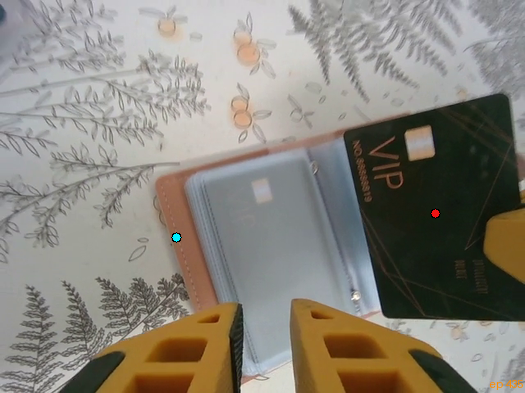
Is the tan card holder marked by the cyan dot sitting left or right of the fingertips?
Left.
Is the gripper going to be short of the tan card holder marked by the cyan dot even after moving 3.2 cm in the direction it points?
Yes.
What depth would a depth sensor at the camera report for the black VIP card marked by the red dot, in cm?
Approx. 12.1 cm.
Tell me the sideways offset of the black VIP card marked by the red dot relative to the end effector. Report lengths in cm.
Right 6.4 cm.
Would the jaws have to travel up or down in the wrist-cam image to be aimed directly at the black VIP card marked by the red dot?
Up.
